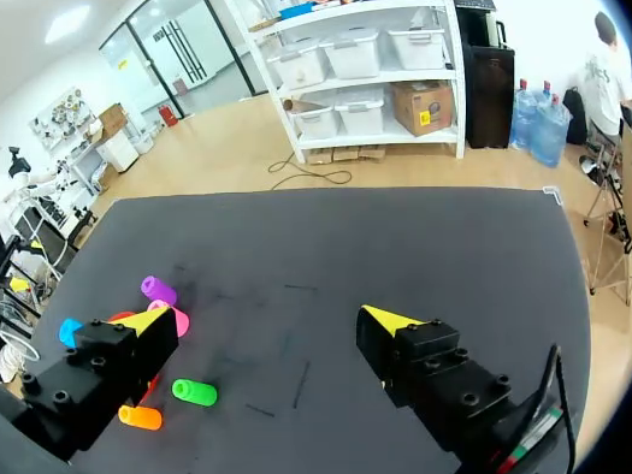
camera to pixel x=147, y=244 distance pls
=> It's about 46.6 centimeters away.
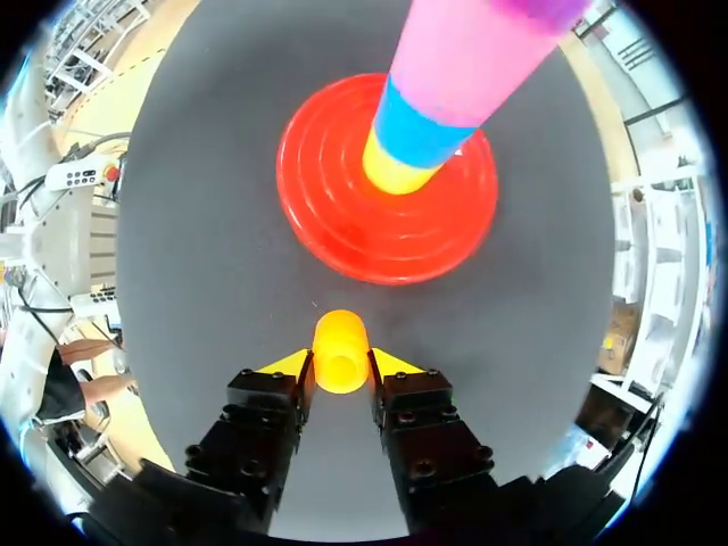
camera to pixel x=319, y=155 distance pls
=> It's about 15.1 centimeters away.
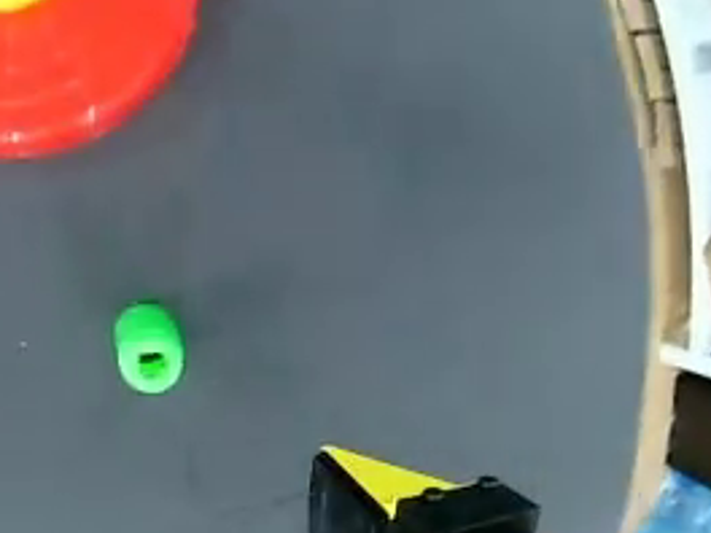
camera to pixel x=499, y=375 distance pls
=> It's about 33.6 centimeters away.
